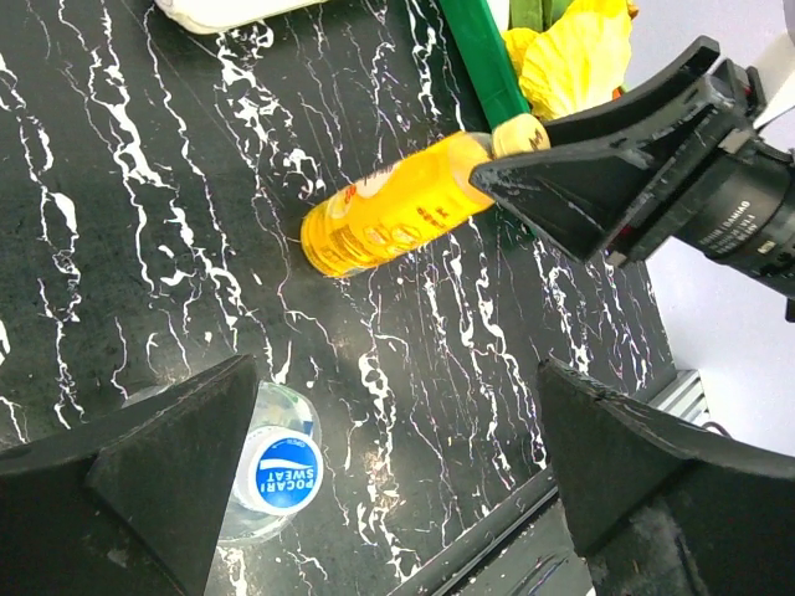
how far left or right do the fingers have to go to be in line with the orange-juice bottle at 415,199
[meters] It's 0.011 m to the right.
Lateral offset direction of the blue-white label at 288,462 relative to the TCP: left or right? Going by the photo, left.
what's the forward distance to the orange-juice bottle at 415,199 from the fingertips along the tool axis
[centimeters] It's 16.1 cm.
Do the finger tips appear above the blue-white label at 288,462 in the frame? Yes.
